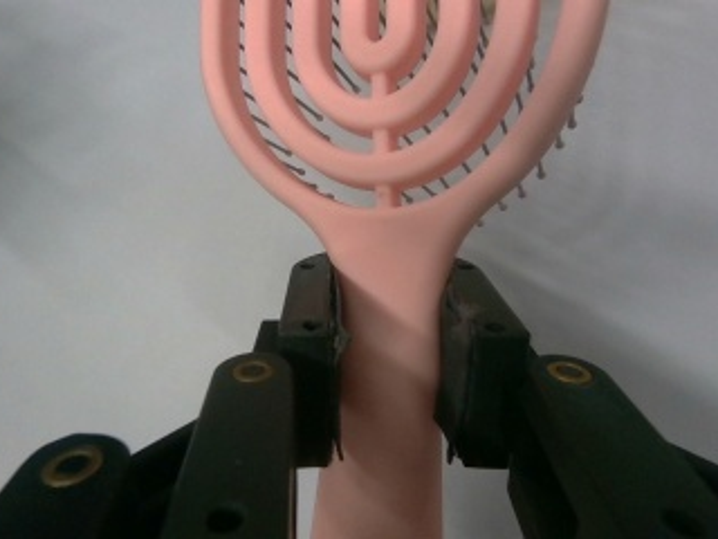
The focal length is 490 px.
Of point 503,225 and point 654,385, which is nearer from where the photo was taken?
point 654,385

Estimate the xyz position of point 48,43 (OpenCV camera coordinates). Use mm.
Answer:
(-191, -139, 288)

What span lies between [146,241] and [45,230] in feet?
0.208

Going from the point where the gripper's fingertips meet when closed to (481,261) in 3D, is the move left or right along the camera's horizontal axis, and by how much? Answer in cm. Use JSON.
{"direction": "right", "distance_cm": 3.8}

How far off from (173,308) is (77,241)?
70 mm

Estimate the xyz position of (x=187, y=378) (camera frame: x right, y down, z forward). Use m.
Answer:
(-0.065, 0.041, 0.180)

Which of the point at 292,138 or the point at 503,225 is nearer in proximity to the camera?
the point at 292,138

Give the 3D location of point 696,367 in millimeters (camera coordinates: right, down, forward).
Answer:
(94, 27, 140)

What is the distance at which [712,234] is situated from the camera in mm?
152

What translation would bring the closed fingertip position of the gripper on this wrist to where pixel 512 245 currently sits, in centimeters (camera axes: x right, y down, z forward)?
(4.9, -1.4, 5.4)

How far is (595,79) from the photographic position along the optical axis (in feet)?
0.593

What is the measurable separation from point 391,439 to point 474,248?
4.05 inches

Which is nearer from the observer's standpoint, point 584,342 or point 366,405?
point 366,405

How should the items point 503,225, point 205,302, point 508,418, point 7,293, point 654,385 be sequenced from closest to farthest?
1. point 508,418
2. point 654,385
3. point 503,225
4. point 205,302
5. point 7,293

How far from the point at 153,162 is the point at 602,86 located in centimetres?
19.1

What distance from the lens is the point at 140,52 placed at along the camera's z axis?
259 mm

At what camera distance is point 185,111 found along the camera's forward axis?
0.233 m

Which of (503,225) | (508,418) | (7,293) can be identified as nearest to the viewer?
(508,418)

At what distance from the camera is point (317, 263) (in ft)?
0.277

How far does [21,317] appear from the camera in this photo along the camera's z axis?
0.214m

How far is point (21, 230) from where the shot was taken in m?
0.234

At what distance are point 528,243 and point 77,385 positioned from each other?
182 millimetres

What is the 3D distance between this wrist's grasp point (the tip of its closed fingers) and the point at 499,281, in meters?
0.067

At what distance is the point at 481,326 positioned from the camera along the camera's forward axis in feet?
0.222

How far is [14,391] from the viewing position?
0.656ft

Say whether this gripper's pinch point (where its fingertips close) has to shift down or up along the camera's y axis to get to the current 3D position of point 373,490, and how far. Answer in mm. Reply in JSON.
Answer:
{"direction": "down", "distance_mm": 30}

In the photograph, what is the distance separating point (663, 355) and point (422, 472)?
0.100 m
